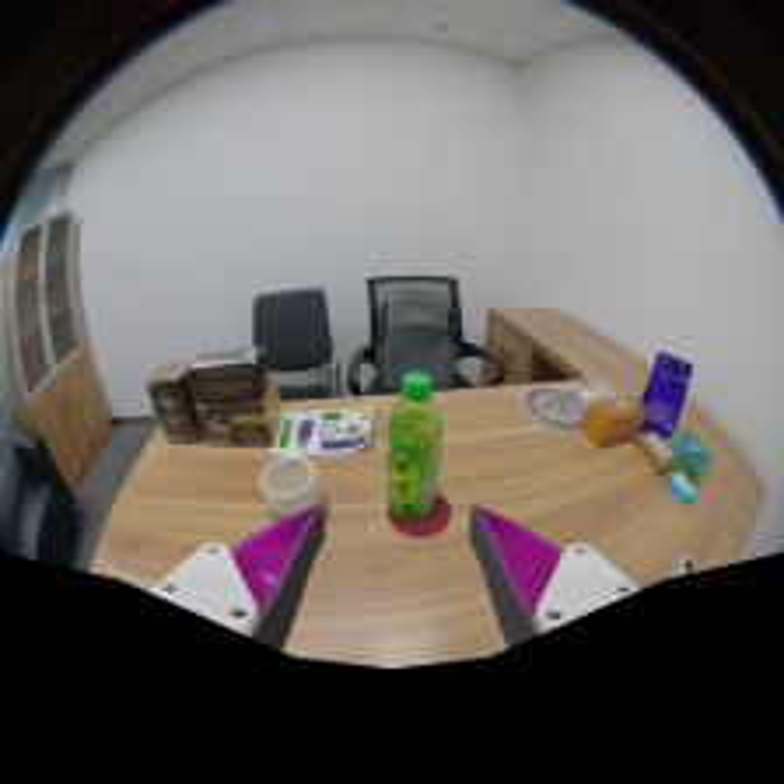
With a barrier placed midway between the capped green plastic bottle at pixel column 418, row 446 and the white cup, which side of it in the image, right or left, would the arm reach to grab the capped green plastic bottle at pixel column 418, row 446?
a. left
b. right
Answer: b
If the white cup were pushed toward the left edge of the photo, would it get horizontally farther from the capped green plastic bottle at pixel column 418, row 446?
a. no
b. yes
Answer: b
